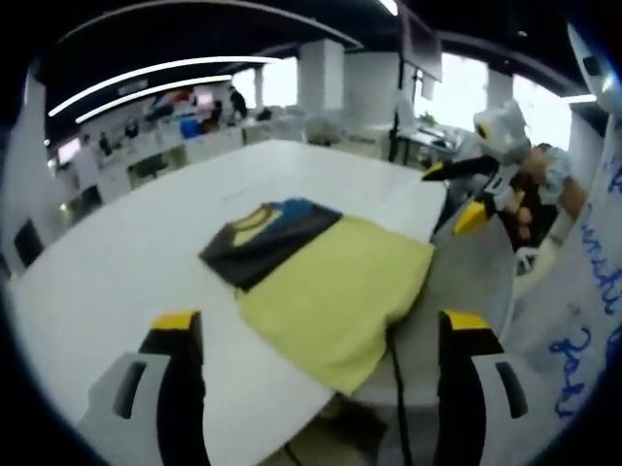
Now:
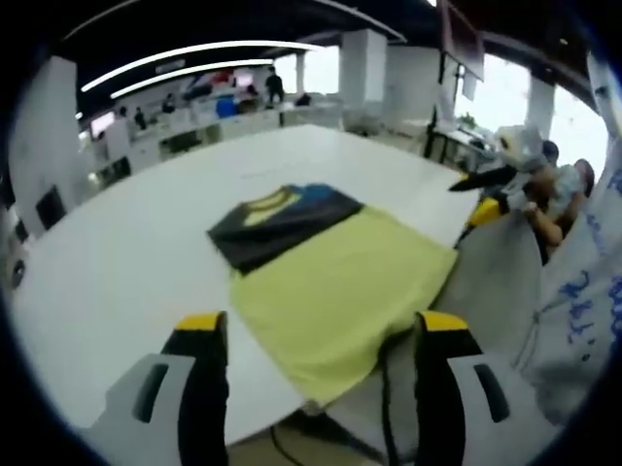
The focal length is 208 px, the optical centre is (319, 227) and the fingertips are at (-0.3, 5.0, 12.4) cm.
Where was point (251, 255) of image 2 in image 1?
[247, 273]
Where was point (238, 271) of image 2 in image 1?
[239, 289]
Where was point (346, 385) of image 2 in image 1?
[365, 373]
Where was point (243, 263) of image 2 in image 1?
[242, 281]
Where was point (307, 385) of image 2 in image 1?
[329, 381]
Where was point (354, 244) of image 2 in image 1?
[340, 250]
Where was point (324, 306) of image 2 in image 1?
[326, 309]
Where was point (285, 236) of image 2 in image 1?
[275, 251]
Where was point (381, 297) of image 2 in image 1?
[375, 294]
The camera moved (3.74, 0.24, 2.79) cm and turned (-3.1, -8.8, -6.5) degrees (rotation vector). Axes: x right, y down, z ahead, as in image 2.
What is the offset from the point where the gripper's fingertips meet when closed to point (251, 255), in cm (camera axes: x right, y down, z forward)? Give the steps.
Match in image 1: (247, 273)
Lens distortion: small
Without the rotation = (247, 273) rotated by (3.1, 8.8, 6.5) degrees = (278, 253)
Disparity in x = 278 - 251 = 27 px
Pixels from centre = 278 - 319 = -41 px
Depth = (focal length * move right - pixels from centre * move ahead) / disparity = (208 * 3.74 - (-41) * 2.79) / 27 = (777.92 - (-114.39)) / 27 = 892.31 / 27 = 33.0 cm
Right of the camera ~ -11.3 cm
Down from the camera ~ 4.7 cm
Offset = (right, down, depth) - fingertips = (-11.3, 4.7, 33.0) - (-0.3, 5.0, 12.4) = (-11.0, -0.3, 20.6) cm
If I closed now, would that point be between the fingertips? no
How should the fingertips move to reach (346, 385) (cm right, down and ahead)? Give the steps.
Match in image 1: (365, 373)
Lens distortion: significant, but it mostly cancels in the depth
Without the rotation = (365, 373) rotated by (3.1, 8.8, 6.5) degrees = (381, 368)
Disparity in x = 381 - 346 = 35 px
Pixels from centre = 381 - 319 = 62 px
Depth = (focal length * move right - pixels from centre * move ahead) / disparity = (208 * 3.74 - 62 * 2.79) / 35 = (777.92 - 172.98) / 35 = 604.94 / 35 = 17.3 cm
Right of the camera ~ 2.9 cm
Down from the camera ~ 17.0 cm
Offset = (right, down, depth) - fingertips = (2.9, 17.0, 17.3) - (-0.3, 5.0, 12.4) = (3.2, 12.0, 4.9) cm
If I closed now, would that point be between the fingertips? no
